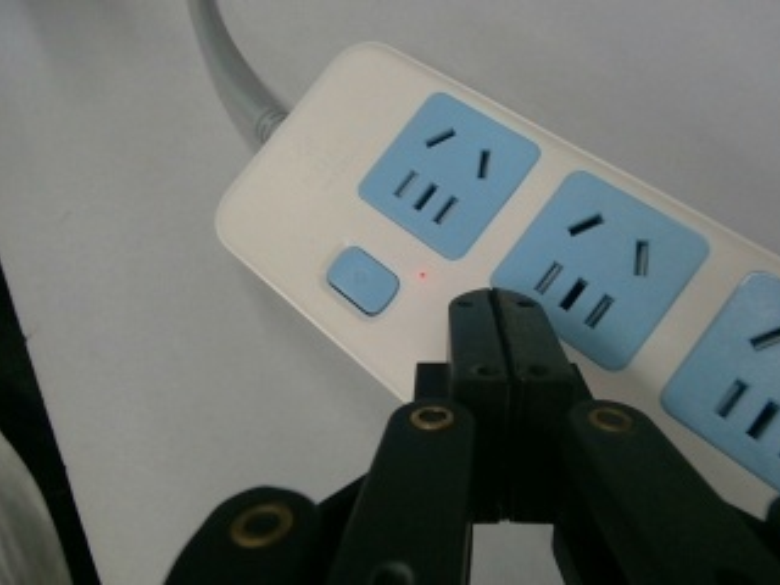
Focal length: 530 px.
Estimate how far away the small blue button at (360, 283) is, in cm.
13.2
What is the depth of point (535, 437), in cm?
7.4
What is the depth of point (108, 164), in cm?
20.0
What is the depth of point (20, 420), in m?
0.301
